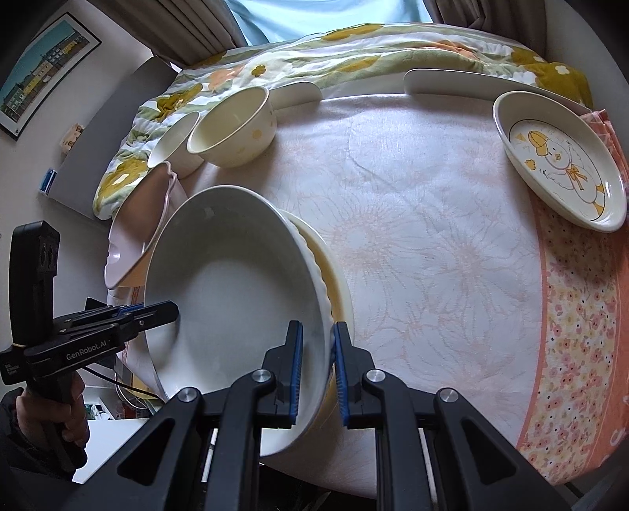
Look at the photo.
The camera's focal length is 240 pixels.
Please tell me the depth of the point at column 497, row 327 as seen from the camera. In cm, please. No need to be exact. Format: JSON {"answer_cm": 12}
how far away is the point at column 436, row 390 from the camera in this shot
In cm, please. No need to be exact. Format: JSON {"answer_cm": 13}
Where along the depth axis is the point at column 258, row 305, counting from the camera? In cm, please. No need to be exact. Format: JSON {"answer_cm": 15}
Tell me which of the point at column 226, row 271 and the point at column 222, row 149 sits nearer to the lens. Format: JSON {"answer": "point at column 226, row 271"}
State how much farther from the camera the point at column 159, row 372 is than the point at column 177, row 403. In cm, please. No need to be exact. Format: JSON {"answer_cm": 10}
